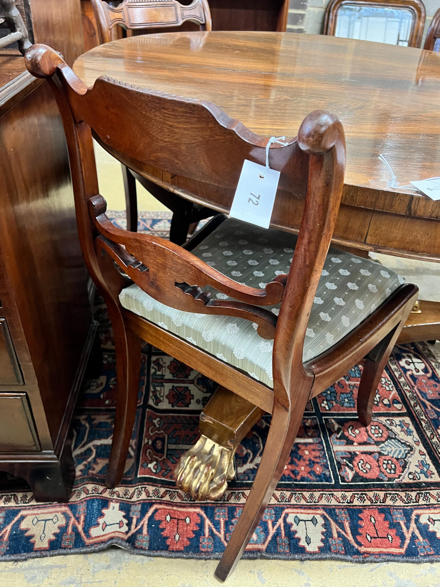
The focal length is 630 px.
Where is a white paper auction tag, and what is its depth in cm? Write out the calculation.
Location: (255, 194)
Opposite edges: (251, 223), (260, 165)
Size in pixels = sqrt((260 - 251)**2 + (223 - 165)**2) = 59 px
Physical size ~ 7.9 cm
Depth = focal length * physical size / size in pixels = 630 * 7.9 / 59 = 84.4 cm
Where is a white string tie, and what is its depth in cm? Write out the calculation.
Location: (395, 178)
Opposite edges: (378, 157), (418, 191)
Size in pixels = sqrt((418 - 378)**2 + (191 - 157)**2) = 52 px
Physical size ~ 7.9 cm
Depth = focal length * physical size / size in pixels = 630 * 7.9 / 52 = 95.7 cm
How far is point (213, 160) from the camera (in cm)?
86.0
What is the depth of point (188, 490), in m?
1.42
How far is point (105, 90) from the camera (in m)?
0.90
